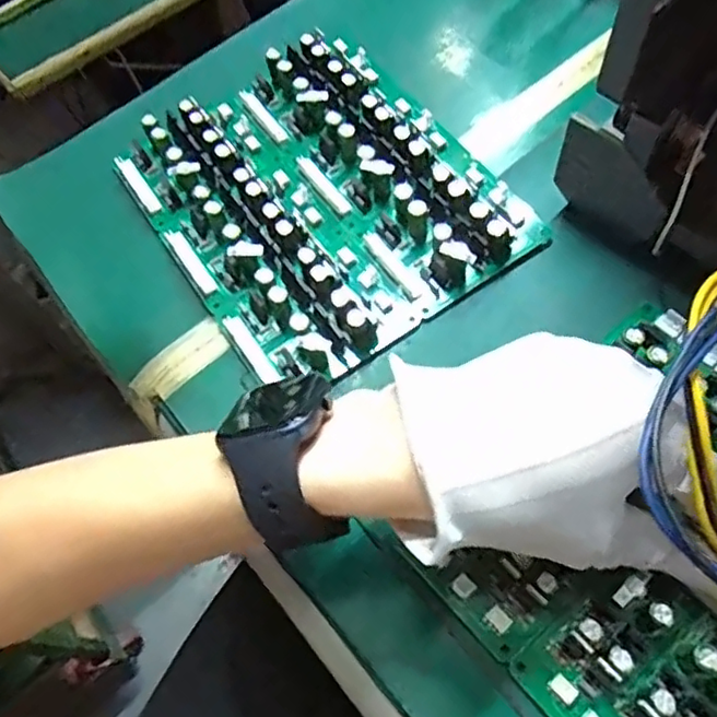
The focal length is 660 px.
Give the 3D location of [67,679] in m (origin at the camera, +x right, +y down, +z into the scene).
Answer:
(-0.386, 0.425, 0.881)

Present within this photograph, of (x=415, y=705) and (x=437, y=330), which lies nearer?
(x=415, y=705)

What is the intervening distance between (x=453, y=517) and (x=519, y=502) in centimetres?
2.3

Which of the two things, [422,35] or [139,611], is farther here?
[139,611]

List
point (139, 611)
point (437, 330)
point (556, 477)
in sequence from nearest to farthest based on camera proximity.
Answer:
point (556, 477) < point (437, 330) < point (139, 611)

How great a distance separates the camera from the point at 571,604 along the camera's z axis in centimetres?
27.6

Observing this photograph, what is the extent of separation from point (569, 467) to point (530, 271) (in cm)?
16.0

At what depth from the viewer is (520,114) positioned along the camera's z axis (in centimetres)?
40.4

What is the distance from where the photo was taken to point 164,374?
0.350 metres

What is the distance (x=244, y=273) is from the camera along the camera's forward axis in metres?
0.356

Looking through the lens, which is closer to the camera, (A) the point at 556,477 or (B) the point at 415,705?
(A) the point at 556,477

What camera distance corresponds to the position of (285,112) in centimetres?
41.7

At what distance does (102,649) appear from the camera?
2.961 ft

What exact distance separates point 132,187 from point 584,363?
0.285 metres

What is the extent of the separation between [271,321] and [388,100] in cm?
16.1

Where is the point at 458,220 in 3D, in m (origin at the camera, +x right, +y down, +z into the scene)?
(0.053, -0.073, 0.349)

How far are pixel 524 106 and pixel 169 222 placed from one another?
225 mm

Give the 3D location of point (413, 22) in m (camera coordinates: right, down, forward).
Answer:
(0.038, -0.231, 0.456)

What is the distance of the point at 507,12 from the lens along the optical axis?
18.15 inches

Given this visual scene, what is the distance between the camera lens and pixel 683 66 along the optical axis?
295mm

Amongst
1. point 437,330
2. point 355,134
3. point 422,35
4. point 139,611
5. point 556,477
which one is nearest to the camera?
point 556,477

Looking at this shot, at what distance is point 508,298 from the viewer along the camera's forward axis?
34.7 cm

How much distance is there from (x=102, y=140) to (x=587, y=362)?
0.323 m
